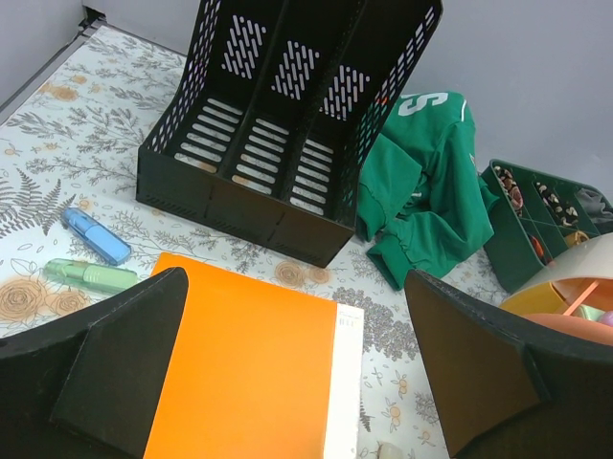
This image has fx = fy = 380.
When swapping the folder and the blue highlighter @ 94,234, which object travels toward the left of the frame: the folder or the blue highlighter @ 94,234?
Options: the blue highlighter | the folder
the folder
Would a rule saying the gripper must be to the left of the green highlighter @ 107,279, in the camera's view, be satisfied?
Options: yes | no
no
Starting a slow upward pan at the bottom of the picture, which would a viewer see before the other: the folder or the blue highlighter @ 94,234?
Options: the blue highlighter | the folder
the folder
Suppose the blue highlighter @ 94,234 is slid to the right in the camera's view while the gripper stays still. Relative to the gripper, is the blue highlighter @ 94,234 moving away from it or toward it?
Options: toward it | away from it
toward it
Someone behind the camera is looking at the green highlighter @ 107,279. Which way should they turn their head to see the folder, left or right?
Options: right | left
right
